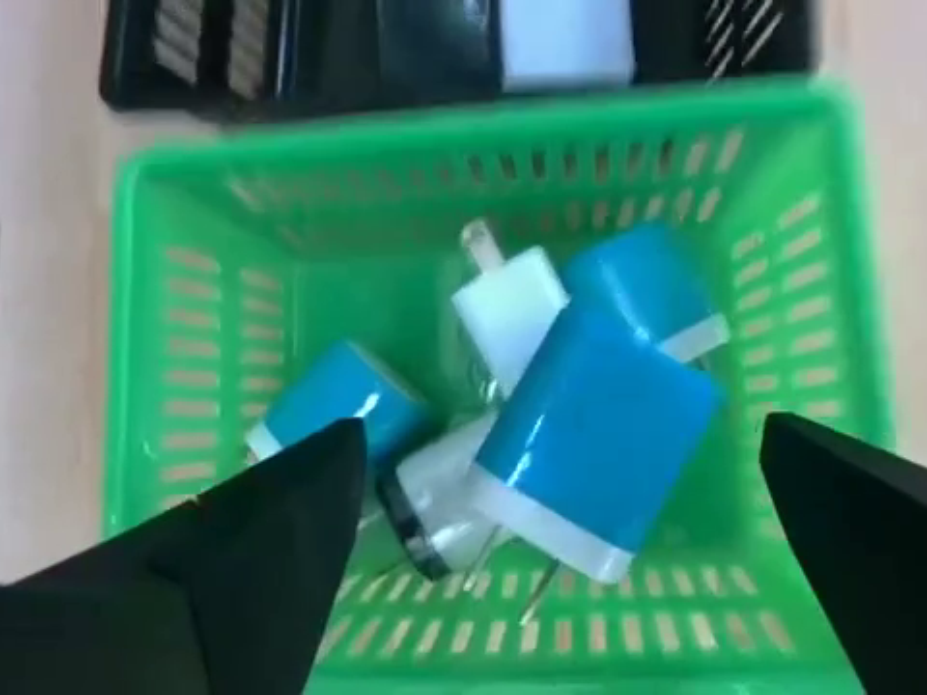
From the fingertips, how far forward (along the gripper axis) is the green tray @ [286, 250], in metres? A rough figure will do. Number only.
0.08

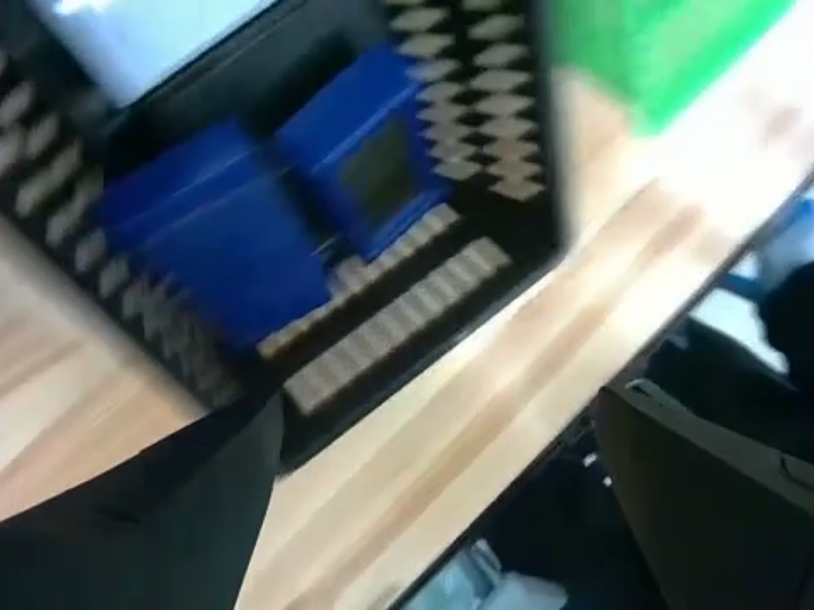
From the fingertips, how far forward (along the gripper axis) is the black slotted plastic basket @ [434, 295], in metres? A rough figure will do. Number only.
0.05

